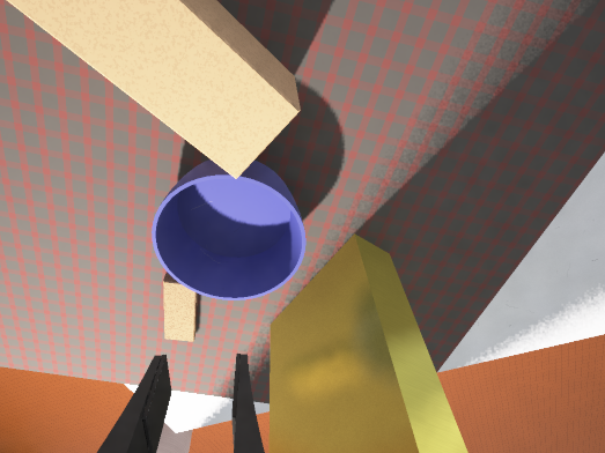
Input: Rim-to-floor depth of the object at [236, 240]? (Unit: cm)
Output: 3.4 cm
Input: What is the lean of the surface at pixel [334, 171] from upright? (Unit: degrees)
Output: 90 deg
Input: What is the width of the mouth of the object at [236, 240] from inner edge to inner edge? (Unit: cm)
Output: 8.1 cm
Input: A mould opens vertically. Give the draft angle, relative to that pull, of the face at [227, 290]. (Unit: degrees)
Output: 5 deg
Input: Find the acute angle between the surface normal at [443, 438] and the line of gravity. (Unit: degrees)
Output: 90 deg
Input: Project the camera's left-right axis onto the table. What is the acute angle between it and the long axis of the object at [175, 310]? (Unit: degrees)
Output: 79 deg
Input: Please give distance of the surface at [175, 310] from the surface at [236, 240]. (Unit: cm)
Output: 7.4 cm
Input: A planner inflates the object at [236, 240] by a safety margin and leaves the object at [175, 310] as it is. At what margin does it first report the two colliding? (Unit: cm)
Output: 2.2 cm
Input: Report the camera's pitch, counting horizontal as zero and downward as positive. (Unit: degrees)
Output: 57 deg
